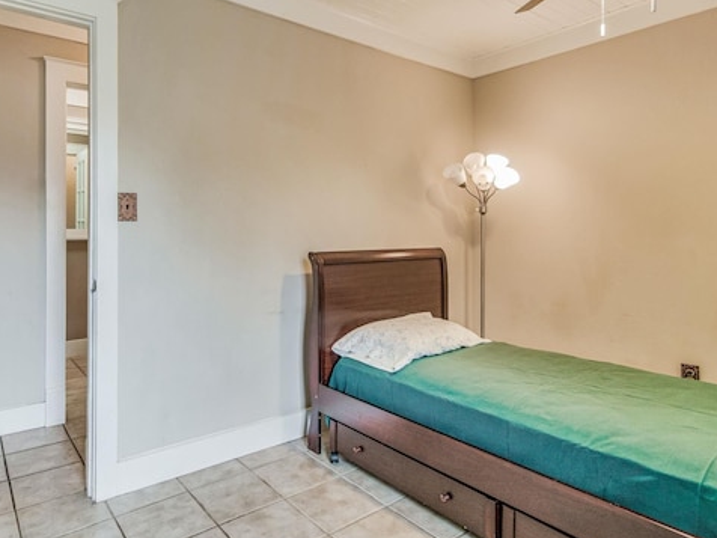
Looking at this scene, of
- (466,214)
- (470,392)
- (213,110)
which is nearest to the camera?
(470,392)

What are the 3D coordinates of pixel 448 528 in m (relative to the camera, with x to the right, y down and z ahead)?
(0.37, 1.08, 2.10)

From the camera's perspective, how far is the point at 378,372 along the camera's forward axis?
2.44 meters

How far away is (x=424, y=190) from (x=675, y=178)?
1.50 meters

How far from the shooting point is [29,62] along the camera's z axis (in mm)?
2900

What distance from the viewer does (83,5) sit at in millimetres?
2039

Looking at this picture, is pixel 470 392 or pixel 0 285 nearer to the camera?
pixel 470 392

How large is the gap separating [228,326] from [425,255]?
140cm

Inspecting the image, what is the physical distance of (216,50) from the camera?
247cm

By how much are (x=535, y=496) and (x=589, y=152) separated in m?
2.29

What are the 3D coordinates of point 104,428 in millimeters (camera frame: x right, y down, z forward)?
(-1175, 736, 2228)

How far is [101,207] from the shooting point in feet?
7.07

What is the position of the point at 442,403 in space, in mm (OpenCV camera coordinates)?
(350, 564, 2113)

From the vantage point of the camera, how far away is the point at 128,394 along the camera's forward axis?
7.55 feet

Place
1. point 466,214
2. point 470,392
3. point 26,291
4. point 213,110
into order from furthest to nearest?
point 466,214, point 26,291, point 213,110, point 470,392

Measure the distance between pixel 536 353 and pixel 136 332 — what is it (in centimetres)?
205

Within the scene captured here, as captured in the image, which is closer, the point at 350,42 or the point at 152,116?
the point at 152,116

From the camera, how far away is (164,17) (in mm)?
2293

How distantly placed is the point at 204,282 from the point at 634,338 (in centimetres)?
257

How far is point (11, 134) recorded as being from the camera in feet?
9.46

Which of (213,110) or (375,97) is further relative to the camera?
(375,97)

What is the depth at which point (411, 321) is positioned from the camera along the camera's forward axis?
9.41ft

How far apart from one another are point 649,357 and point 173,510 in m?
2.75
